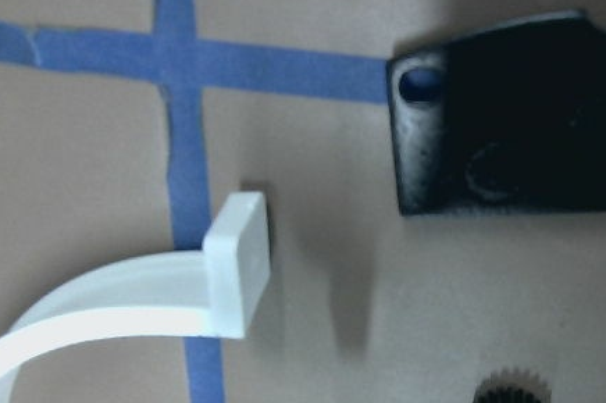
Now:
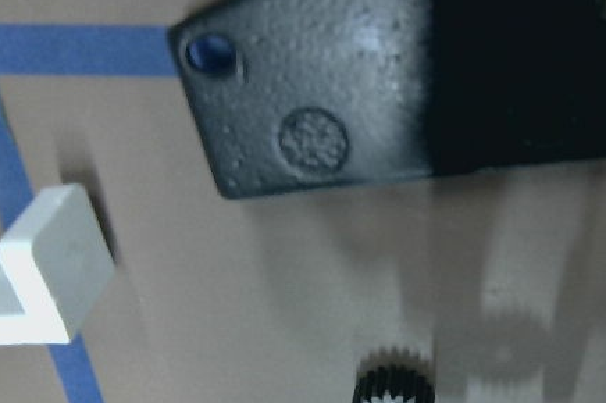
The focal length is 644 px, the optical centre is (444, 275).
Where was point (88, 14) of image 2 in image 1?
[302, 41]
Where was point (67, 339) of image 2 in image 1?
[241, 335]
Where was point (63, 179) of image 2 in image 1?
[242, 187]
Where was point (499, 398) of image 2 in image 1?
out of view
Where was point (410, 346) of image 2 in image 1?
[532, 368]
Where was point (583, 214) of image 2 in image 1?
out of view
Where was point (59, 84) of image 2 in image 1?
[260, 100]
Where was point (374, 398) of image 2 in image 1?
out of view
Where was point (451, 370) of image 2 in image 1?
[565, 395]
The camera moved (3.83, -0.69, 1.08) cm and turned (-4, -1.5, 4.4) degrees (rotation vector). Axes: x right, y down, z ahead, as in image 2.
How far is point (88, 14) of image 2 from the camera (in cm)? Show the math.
In image 1: (302, 41)
Lens distortion: small
Corrected for the turn = (302, 41) rotated by (4, 1.5, -4.4) degrees = (296, 2)
Parallax in x = 296 - 88 = 208 px
Pixels from centre = 296 - 444 = -148 px
Depth = (focal length * move right - pixels from centre * move ahead) / parallax = (644 * 3.83 - (-148) * 1.08) / 208 = (2466.52 - (-159.84)) / 208 = 2626.36 / 208 = 12.6 cm
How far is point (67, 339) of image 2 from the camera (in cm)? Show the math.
In image 1: (241, 335)
Lens distortion: small
Corrected for the turn = (241, 335) rotated by (4, 1.5, -4.4) degrees = (264, 304)
Parallax in x = 264 - 67 = 197 px
Pixels from centre = 264 - 444 = -180 px
Depth = (focal length * move right - pixels from centre * move ahead) / parallax = (644 * 3.83 - (-180) * 1.08) / 197 = (2466.52 - (-194.4)) / 197 = 2660.92 / 197 = 13.5 cm
